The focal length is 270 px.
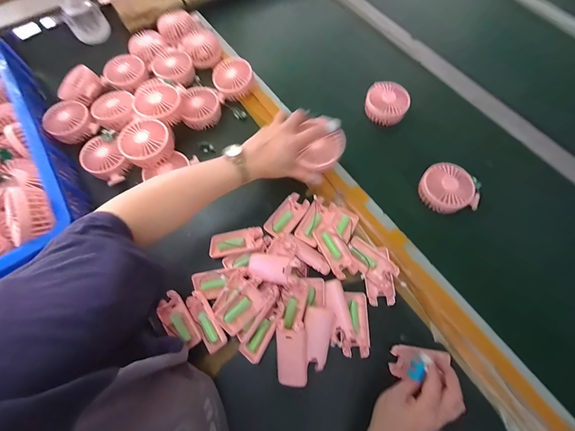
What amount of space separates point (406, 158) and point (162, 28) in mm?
682

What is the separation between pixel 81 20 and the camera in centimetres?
67.3

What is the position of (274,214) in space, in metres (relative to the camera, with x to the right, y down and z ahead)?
(-0.024, -0.002, 0.502)

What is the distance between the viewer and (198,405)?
1.014 feet

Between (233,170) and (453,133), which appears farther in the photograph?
(453,133)

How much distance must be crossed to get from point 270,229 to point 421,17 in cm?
109.3

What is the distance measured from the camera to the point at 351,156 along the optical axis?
2.500ft

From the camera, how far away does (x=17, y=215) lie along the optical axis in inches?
14.56

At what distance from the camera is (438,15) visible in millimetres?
976

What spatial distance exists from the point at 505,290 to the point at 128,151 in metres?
0.712

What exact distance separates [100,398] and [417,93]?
78.7cm

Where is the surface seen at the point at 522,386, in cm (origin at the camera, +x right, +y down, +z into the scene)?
(31.7, 23.1, 36.0)

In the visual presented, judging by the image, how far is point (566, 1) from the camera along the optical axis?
2.552 feet

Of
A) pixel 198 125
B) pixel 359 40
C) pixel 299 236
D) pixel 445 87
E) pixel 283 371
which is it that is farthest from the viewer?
pixel 359 40

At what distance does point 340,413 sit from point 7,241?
22.52 inches

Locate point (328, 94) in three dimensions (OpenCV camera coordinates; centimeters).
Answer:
(12.2, -36.3, 80.1)

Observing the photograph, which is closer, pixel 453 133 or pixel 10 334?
pixel 10 334

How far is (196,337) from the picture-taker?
414mm

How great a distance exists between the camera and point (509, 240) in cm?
53.9

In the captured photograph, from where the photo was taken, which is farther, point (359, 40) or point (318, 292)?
point (359, 40)

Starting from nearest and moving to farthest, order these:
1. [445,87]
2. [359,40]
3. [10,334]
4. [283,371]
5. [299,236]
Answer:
[10,334] → [283,371] → [299,236] → [445,87] → [359,40]

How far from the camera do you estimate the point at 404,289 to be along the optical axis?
461 mm

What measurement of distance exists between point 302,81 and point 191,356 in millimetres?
780
